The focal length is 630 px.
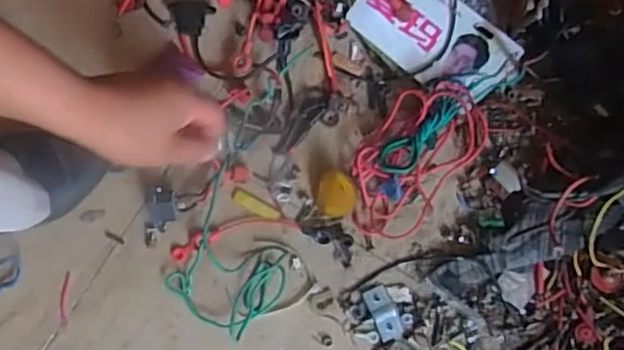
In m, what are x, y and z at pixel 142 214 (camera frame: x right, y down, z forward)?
(-0.156, 0.037, 0.580)

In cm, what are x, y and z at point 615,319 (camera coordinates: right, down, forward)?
(26.4, 12.6, 56.0)

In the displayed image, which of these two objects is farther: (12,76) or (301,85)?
(301,85)

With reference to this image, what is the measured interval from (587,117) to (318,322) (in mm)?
314

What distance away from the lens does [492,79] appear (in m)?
0.575

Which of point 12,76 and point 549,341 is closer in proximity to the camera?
point 12,76

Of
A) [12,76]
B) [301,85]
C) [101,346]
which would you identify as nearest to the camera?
[12,76]

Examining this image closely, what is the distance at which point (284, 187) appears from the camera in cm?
58.3

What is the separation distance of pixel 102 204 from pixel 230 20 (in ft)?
0.707

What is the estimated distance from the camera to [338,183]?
56.6cm

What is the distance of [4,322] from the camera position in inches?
21.99

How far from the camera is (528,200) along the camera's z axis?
56.8 cm

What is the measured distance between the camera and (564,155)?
0.576 meters

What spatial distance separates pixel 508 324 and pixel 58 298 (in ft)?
1.317

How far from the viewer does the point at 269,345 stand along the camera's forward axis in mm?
562

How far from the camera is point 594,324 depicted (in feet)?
1.831

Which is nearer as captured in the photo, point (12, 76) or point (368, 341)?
point (12, 76)

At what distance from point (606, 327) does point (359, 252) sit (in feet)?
0.730

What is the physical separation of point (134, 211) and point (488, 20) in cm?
37.9

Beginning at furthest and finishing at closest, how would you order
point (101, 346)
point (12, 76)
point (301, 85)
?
point (301, 85) → point (101, 346) → point (12, 76)

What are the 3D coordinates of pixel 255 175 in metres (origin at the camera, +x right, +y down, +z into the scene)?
(-0.053, 0.000, 0.593)

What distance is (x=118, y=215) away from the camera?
0.580m

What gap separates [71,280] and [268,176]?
20.2 cm
